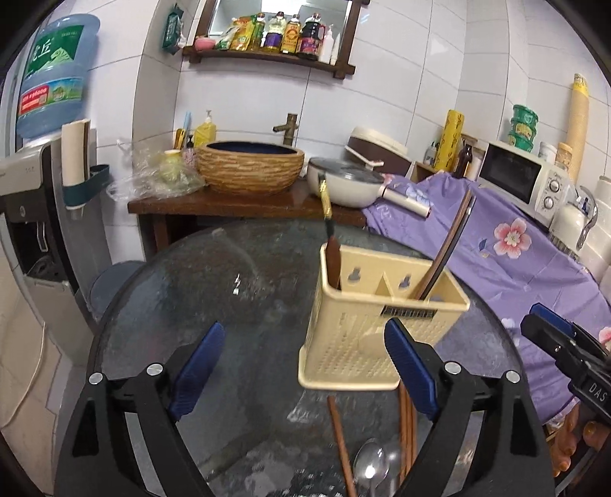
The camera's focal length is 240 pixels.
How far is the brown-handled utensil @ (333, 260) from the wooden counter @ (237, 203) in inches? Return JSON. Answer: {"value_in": 21.3}
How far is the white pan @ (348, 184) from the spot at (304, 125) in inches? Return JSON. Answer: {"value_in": 19.1}
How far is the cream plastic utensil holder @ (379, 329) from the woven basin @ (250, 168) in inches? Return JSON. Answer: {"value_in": 23.6}
